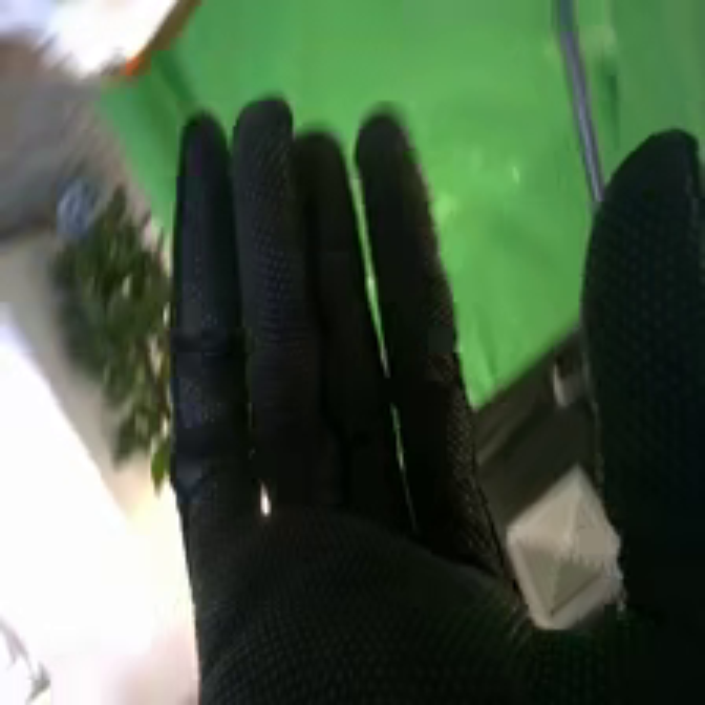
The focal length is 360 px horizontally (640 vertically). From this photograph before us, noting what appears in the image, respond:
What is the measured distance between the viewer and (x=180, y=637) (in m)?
2.747

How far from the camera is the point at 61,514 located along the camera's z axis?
248.6cm

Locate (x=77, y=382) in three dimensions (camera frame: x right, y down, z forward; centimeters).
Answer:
(-197.0, 12.8, 248.9)

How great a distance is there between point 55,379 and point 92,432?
30.1 centimetres

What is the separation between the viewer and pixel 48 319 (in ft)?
7.819

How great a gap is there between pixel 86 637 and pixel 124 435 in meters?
0.895

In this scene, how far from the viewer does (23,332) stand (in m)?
2.246

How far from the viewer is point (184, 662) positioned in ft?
9.130

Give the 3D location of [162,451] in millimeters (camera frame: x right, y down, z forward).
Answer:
(-1535, 452, 2801)

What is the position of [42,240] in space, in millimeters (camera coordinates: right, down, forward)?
(-2135, -419, 2400)

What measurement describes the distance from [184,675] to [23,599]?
1150mm

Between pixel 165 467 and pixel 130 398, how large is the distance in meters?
0.395

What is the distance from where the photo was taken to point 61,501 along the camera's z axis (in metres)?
2.473

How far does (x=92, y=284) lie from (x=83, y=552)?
109.1 cm

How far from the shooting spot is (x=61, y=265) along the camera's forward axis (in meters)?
2.511

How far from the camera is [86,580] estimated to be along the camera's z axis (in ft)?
8.471

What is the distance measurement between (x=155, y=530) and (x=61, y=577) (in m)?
0.644

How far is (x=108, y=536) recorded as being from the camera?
2561 mm
